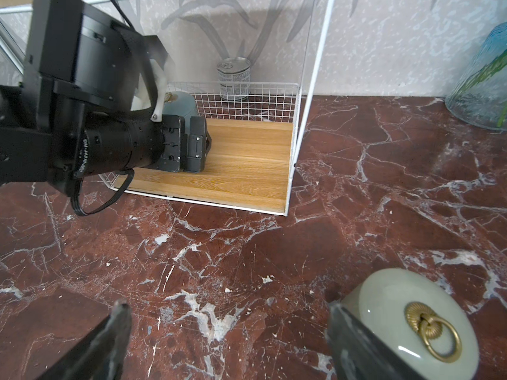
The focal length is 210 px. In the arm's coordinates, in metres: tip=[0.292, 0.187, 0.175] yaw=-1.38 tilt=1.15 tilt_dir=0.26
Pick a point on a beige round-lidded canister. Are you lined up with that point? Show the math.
Beige round-lidded canister: pixel (399, 304)
Spot straight below the gripper: (251, 351)
Gap right in the picture ≈ 0.116 m
Gap up in the picture ≈ 0.021 m
Picture right, in the arm's axes = (cos(yaw), sin(yaw)) = (cos(-1.38), sin(-1.38)) = (0.190, -0.982)
Picture up, in the arm's axes = (-sin(yaw), cos(yaw)) = (0.982, 0.190)
Move = gap right × picture right + gap up × picture up = 0.116 × (0.190, -0.982) + 0.021 × (0.982, 0.190) = (0.043, -0.110) m
Goal = tip + move = (0.292, 0.187) + (0.043, -0.110) = (0.335, 0.077) m
Distance to move = √(0.043² + (-0.110)²) = 0.118 m
Lined up (within 0.02 m)? 0.118 ≥ 0.02, so no
